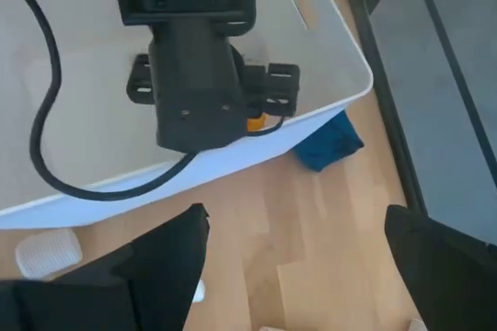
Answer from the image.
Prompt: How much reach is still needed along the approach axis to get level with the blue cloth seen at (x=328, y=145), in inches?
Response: 13.2 in

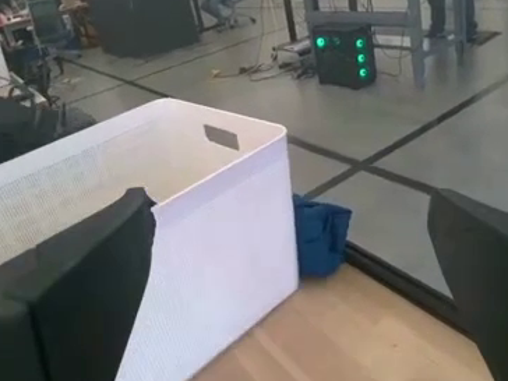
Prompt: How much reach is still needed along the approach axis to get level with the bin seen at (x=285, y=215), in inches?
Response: 14.7 in

